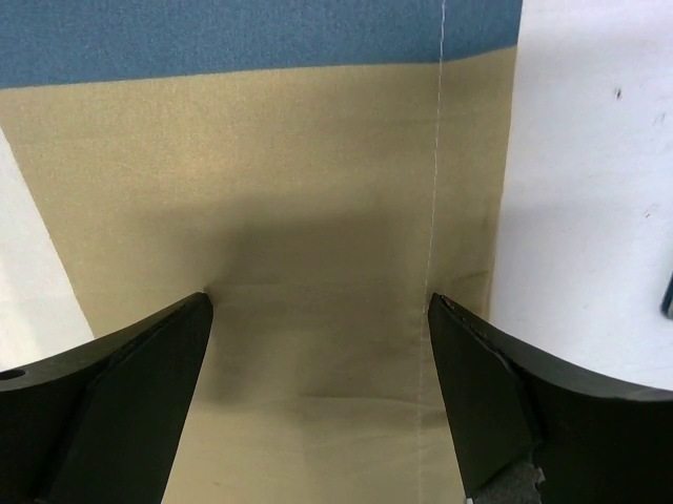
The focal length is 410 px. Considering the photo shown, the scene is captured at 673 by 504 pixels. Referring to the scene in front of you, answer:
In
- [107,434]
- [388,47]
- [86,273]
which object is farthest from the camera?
[86,273]

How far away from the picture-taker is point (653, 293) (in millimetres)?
151

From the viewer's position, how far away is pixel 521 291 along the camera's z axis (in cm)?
15.1

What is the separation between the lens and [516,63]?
118 mm

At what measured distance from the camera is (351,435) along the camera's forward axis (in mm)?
181

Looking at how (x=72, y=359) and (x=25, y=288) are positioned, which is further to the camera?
(x=25, y=288)

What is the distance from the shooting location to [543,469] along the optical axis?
0.232 feet

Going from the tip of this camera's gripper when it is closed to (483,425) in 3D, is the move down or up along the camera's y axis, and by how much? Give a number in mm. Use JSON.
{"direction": "down", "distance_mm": 24}

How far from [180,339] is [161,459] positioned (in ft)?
0.106

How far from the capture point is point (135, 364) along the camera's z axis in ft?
0.310

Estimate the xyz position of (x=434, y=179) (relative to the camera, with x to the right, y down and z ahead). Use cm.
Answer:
(3.2, -2.6, 13.4)

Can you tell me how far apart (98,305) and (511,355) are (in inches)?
5.72

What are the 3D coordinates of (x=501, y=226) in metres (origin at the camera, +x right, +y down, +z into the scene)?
(0.056, -0.011, 0.141)

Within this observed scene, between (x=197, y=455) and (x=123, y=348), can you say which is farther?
(x=197, y=455)

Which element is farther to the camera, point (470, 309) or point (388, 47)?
point (470, 309)

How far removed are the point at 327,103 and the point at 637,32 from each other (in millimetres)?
89

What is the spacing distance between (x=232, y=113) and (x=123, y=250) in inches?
2.52

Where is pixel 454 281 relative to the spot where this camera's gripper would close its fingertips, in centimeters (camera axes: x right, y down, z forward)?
(4.9, -0.8, 0.0)

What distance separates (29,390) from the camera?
0.064 meters

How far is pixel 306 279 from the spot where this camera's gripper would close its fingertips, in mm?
10

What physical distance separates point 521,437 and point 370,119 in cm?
9.4

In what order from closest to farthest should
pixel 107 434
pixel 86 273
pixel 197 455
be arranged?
pixel 107 434
pixel 86 273
pixel 197 455

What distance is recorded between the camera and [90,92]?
0.408ft

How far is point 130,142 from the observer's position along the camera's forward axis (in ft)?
0.428

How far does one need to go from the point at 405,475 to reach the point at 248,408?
0.261ft

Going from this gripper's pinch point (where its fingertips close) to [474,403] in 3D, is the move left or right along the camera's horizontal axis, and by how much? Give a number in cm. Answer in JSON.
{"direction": "right", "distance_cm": 4.1}

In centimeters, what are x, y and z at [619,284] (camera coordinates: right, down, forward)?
(10.4, 0.9, 14.9)
